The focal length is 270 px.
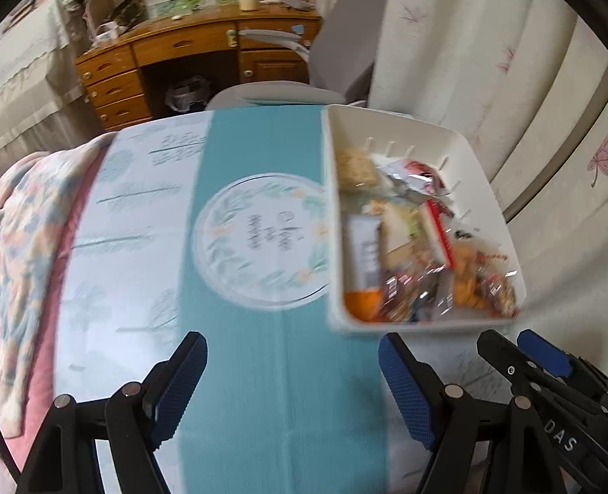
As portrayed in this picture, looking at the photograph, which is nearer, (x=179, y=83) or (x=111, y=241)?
(x=111, y=241)

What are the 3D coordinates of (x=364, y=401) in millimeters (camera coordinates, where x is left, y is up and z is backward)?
(-68, -166, -249)

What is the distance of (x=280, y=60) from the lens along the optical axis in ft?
3.265

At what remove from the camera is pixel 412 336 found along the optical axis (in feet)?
0.948

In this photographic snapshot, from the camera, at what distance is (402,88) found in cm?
47.8

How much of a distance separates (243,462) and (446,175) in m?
0.525

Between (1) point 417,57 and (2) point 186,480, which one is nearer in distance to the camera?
(2) point 186,480

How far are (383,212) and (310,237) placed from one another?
10.0cm

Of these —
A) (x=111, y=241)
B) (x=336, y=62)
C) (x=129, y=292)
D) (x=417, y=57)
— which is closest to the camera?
(x=129, y=292)

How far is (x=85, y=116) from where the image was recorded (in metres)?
0.954

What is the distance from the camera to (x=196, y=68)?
1.281 meters

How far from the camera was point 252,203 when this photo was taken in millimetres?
359

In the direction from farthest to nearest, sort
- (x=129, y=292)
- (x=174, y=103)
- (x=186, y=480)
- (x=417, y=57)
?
(x=174, y=103) → (x=417, y=57) → (x=129, y=292) → (x=186, y=480)

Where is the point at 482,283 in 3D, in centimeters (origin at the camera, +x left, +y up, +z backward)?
(-19.7, -3.6, -24.2)

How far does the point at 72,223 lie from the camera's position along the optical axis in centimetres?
47.2

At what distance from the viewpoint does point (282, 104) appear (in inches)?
19.24

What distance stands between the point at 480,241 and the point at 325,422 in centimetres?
26.8

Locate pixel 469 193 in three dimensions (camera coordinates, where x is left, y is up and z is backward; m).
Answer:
(-0.264, 0.089, -0.357)

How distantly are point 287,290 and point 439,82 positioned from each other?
50.3 cm

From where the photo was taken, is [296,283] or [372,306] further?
[296,283]

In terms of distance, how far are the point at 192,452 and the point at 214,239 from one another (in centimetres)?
26.1

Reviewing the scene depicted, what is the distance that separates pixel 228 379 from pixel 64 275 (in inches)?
11.80

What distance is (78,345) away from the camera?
0.768 ft
